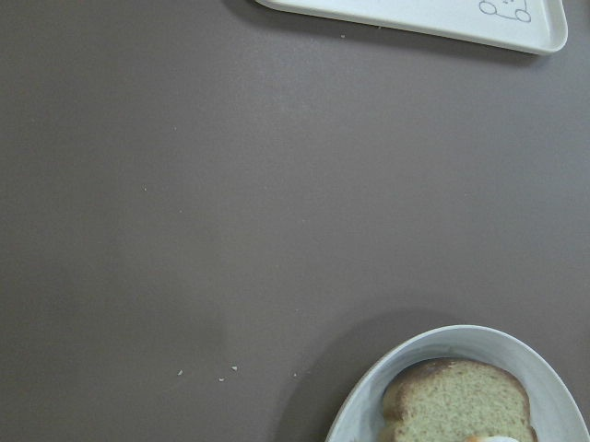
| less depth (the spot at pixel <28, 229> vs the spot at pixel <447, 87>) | The spot at pixel <28, 229> |
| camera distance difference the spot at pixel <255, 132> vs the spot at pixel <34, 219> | 53 mm |
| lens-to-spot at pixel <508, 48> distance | 357 mm |
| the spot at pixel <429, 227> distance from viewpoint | 297 mm |
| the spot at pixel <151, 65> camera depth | 248 mm |
